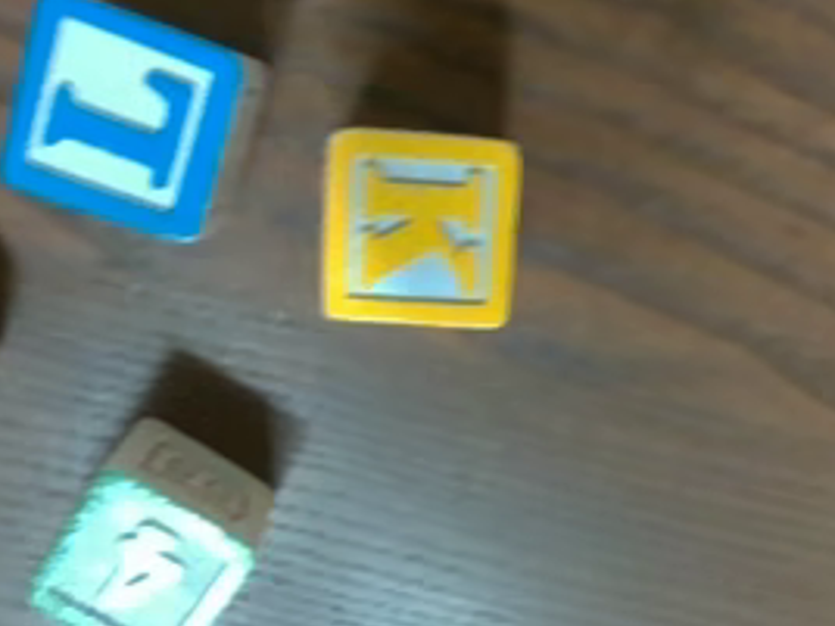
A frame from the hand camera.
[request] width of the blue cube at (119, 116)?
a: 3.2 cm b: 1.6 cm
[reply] a: 3.2 cm
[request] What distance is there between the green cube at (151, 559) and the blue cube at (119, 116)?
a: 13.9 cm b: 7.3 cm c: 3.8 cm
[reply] b: 7.3 cm
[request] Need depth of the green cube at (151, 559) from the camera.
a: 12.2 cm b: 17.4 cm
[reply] b: 17.4 cm
